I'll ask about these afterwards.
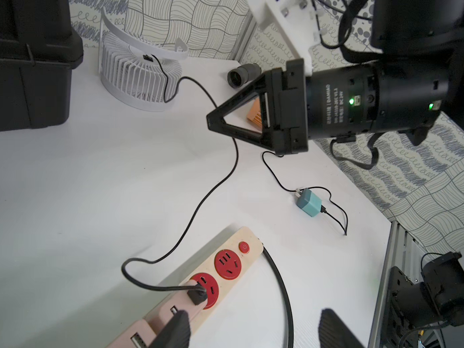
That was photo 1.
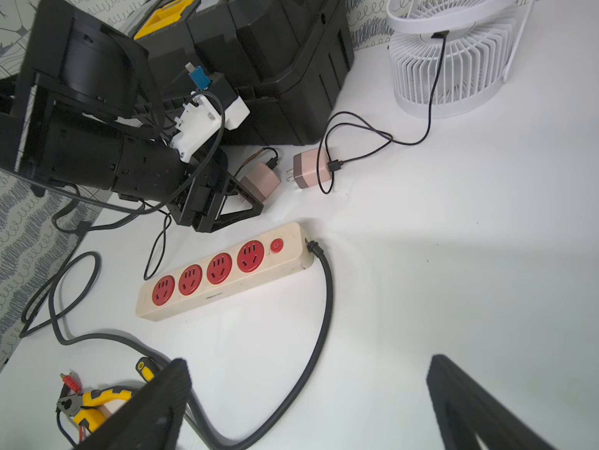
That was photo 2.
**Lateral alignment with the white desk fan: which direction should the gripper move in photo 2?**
Right

